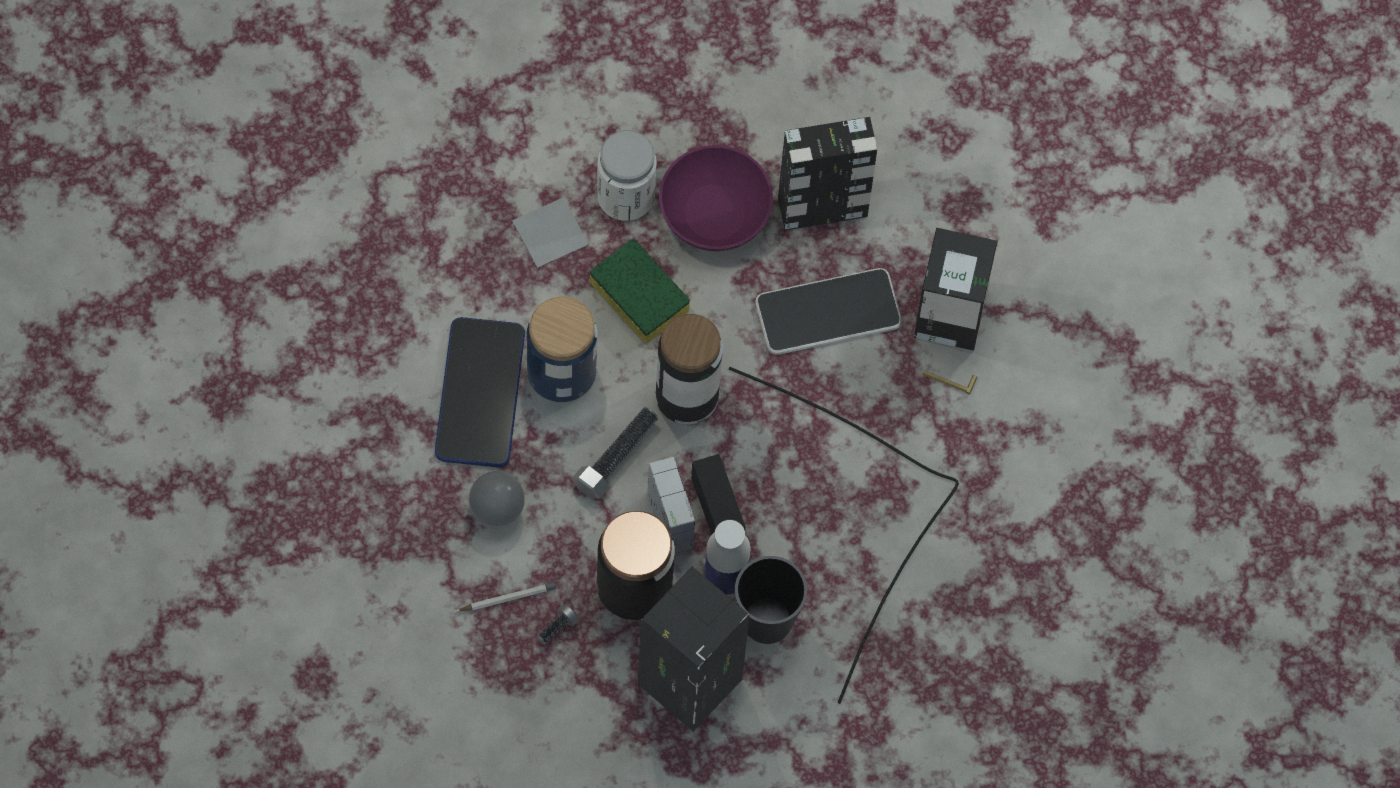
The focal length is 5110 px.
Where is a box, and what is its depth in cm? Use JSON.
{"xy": [692, 648], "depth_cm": 492.0}
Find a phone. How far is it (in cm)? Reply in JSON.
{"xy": [480, 392], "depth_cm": 521.5}
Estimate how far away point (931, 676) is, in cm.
512.3
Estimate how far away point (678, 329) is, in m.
5.09
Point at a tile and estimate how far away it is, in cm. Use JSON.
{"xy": [550, 232], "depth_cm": 529.1}
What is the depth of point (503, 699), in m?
5.10
